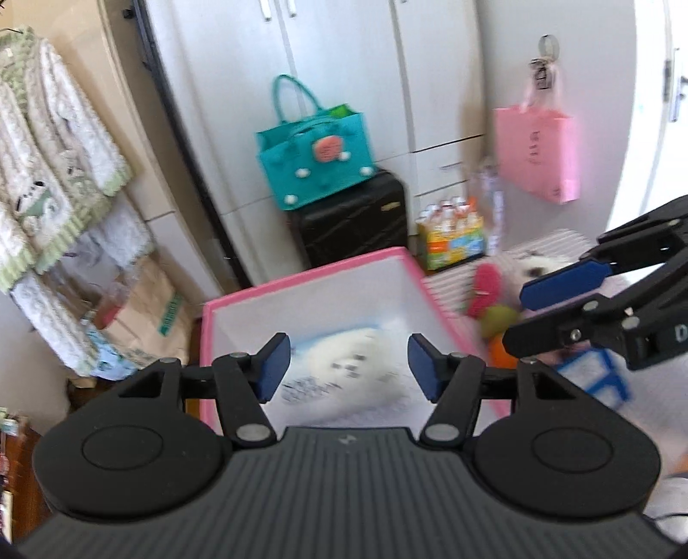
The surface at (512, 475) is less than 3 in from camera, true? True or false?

True.

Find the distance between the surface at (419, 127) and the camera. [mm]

1044

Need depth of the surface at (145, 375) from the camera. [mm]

79

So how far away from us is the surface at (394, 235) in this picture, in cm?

99.2

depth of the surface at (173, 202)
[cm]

100.2

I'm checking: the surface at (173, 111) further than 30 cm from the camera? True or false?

True.

